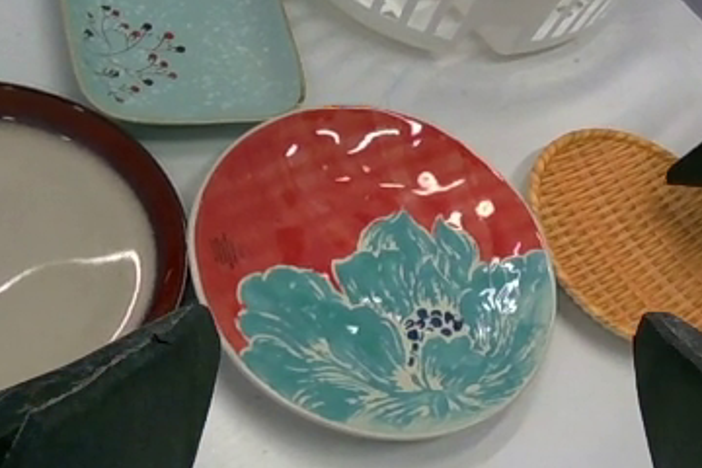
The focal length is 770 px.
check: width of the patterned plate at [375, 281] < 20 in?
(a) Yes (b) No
a
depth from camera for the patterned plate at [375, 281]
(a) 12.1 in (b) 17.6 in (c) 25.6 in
b
